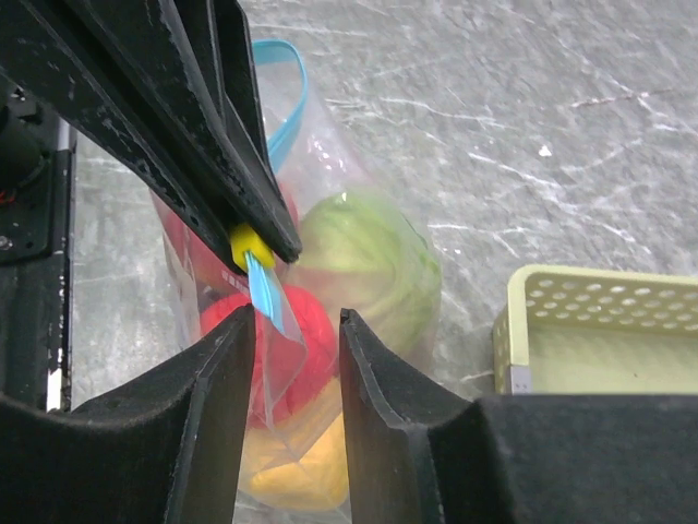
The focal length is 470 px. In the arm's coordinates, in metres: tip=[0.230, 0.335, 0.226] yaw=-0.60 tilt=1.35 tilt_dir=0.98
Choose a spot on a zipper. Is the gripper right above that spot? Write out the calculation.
Zipper: pixel (264, 285)
Spot straight below the gripper: (319, 423)
Offset right in the image ≈ -0.006 m
Offset up in the image ≈ 0.000 m
Image right, in the arm's axes = (cos(yaw), sin(yaw)) = (cos(-0.60), sin(-0.60)) = (0.825, -0.565)
Image up, in the arm's axes = (-sin(yaw), cos(yaw)) = (0.565, 0.825)
Move = offset right × image right + offset up × image up = -0.006 × (0.825, -0.565) + 0.000 × (0.565, 0.825) = (-0.005, 0.003) m
Target = tip + move = (0.230, 0.335) + (-0.005, 0.003) = (0.225, 0.338) m
Distance to move = √((-0.005)² + 0.003²) = 0.006 m
Lined up (within 0.02 m)? 0.006 < 0.02, so yes
